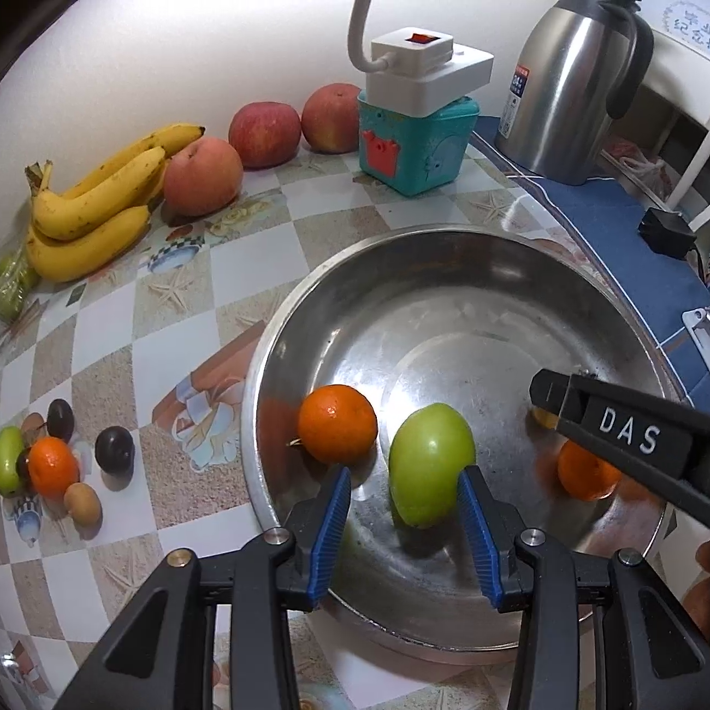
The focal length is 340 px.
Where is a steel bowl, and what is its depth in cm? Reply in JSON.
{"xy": [420, 317], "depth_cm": 19.7}
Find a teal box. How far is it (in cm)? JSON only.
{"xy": [414, 156], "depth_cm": 21.2}
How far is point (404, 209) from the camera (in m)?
0.24
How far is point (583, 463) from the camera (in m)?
0.14
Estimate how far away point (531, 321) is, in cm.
20.5
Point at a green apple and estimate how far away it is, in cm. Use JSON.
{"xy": [432, 444], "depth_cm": 12.4}
